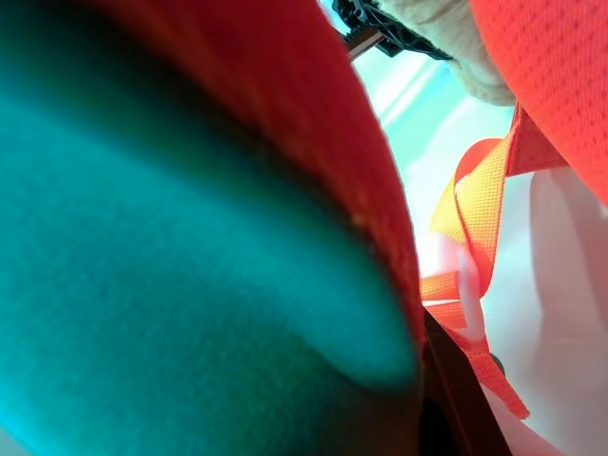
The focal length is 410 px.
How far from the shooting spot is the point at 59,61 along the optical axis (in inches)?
1.80

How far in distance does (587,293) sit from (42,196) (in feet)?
0.731

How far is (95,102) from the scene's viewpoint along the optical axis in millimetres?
48

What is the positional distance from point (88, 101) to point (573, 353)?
216 mm

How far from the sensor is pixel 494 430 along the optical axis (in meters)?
0.061

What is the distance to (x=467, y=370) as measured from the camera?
0.070 meters

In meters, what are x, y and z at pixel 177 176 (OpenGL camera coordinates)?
(-0.016, 0.006, -0.052)

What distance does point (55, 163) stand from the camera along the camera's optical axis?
0.048 meters

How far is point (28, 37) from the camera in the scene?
0.144 ft

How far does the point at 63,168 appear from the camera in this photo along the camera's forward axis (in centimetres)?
4.8

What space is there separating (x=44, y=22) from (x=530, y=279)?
0.234 meters

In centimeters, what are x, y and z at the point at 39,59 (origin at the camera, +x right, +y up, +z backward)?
(-2.9, 1.9, -4.5)

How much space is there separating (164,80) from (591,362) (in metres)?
0.208

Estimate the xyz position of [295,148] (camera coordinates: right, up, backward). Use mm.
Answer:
(-1, 11, -59)

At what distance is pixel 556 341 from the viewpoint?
0.638 ft

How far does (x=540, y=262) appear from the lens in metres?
0.217
